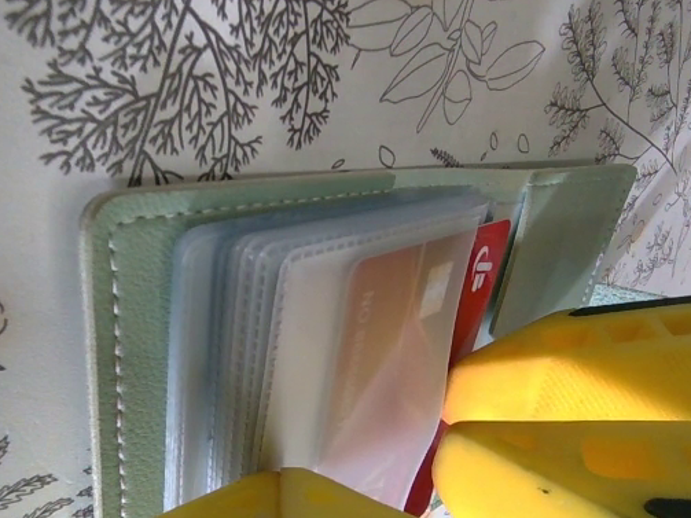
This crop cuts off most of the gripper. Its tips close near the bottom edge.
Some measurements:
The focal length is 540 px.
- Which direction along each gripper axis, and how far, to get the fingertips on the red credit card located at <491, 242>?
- 4.4 cm to the right, then 3.4 cm up, then 3.7 cm forward
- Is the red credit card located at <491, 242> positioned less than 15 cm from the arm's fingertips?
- yes
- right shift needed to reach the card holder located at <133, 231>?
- no
